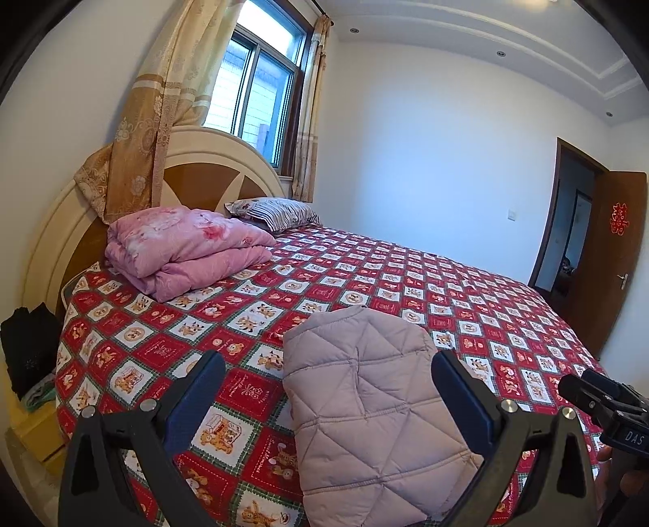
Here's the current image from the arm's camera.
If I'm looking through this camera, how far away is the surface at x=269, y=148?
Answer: Looks like 1.839 m.
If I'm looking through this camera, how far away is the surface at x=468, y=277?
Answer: Looks like 1.210 m.
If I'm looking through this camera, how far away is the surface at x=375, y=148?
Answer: Looks like 2.107 m.
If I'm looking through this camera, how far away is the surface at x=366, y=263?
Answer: Looks like 1.115 m.
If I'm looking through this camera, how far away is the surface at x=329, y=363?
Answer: Looks like 0.318 m.
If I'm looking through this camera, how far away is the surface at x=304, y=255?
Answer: Looks like 1.065 m.
